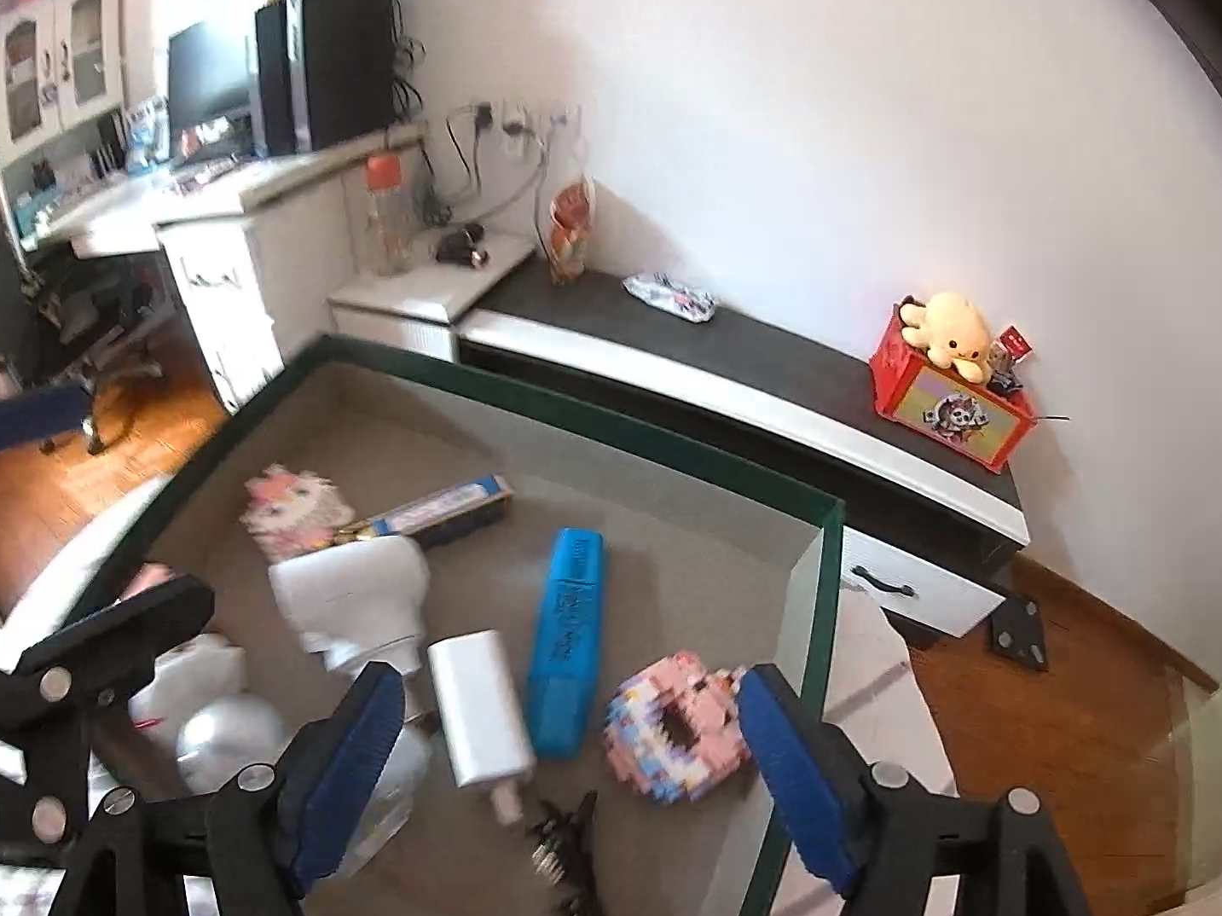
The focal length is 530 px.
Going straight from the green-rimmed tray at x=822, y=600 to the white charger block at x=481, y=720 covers 14 cm.
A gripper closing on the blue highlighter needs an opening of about 3 cm.
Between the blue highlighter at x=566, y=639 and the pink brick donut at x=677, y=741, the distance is 6 cm.
